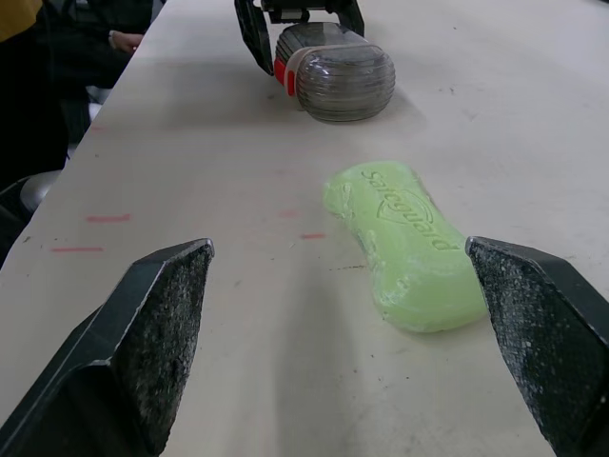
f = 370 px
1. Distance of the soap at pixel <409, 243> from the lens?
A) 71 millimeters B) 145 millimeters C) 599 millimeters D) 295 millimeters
B
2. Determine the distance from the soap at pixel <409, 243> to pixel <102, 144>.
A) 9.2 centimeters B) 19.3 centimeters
B
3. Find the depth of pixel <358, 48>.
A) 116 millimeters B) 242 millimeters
B
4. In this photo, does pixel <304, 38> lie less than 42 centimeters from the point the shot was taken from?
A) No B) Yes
B
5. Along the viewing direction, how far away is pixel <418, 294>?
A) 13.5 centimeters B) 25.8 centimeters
A
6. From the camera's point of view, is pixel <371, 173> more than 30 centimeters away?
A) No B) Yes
A
